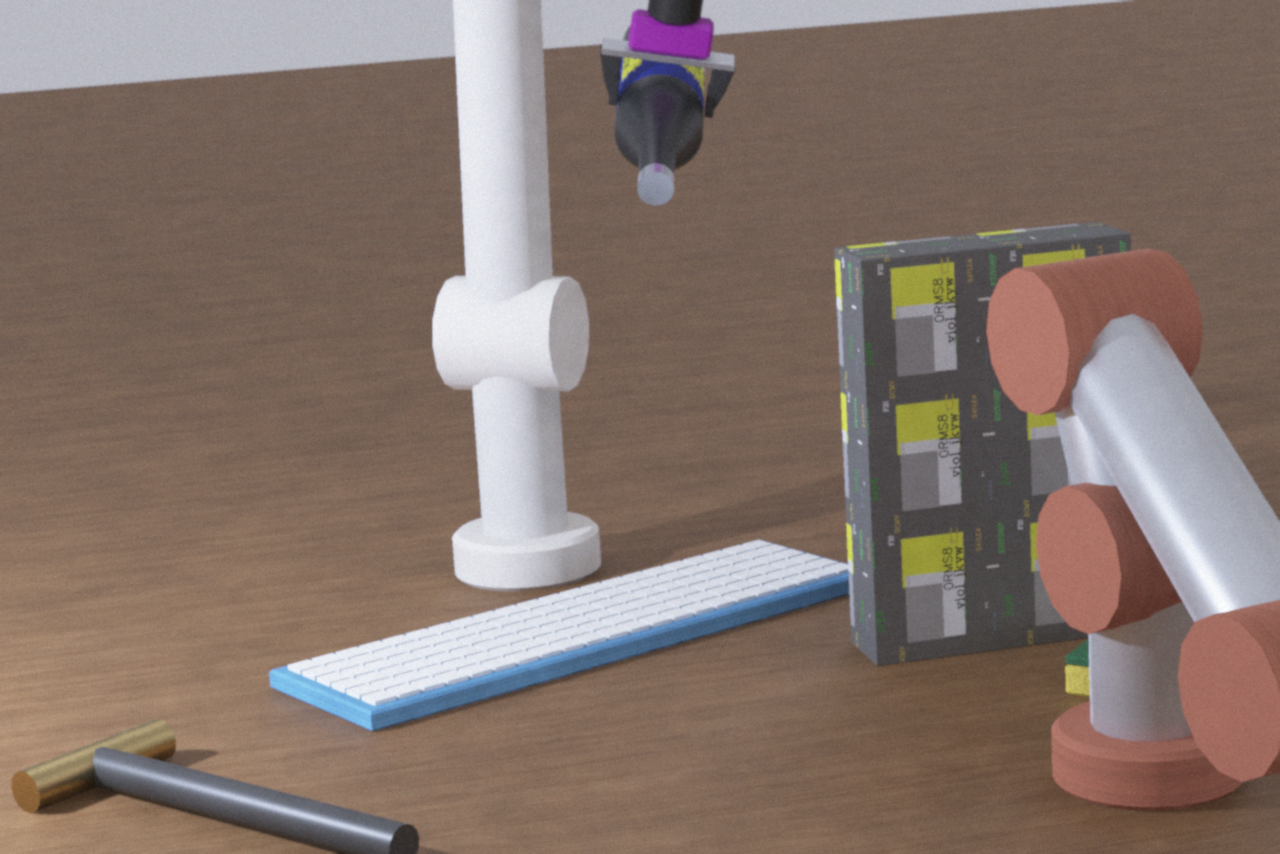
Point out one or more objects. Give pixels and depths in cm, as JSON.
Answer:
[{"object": "bottle", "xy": [658, 121], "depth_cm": 238.4}, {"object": "hammer", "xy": [203, 793], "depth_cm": 168.6}]

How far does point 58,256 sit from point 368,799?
2.253 meters

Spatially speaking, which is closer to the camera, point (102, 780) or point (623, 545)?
point (102, 780)

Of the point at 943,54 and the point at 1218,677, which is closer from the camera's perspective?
the point at 1218,677

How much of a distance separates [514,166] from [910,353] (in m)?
0.378

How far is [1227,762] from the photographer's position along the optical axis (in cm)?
143.2

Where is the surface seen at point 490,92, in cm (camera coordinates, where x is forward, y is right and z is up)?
(207.9, -10.9, 24.5)

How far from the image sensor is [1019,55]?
5601 mm

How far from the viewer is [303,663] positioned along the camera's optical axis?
6.338 ft

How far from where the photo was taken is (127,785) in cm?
172.9

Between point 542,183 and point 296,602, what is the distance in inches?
14.39

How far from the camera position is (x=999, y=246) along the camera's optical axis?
1.866 meters

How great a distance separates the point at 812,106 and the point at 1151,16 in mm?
1524

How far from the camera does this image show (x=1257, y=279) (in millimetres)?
3172

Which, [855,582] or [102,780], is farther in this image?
[855,582]

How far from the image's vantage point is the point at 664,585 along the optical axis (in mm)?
2065

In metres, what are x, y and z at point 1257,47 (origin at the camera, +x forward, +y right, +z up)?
(5.491, 1.194, 0.734)

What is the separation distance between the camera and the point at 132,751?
1.771m
